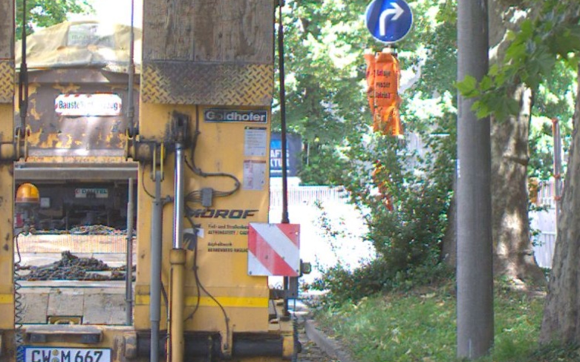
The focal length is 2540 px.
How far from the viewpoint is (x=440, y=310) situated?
74.6 feet

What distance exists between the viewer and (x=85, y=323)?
45.3 feet

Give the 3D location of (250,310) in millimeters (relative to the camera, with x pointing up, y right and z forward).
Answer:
(-679, -208, 13424)

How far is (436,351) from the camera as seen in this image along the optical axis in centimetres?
1907

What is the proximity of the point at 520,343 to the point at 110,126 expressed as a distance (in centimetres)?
607

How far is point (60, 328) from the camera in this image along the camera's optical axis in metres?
13.7

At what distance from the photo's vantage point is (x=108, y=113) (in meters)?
24.4

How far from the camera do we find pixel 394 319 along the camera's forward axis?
75.2ft

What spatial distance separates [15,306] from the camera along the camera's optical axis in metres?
13.4

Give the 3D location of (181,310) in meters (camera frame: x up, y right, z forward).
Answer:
(-0.67, -0.56, 13.28)

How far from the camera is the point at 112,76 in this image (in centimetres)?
2442

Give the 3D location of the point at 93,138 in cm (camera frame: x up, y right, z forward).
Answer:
(41, -189, 2443)

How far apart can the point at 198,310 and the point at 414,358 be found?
5703mm

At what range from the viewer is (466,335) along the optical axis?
827 inches
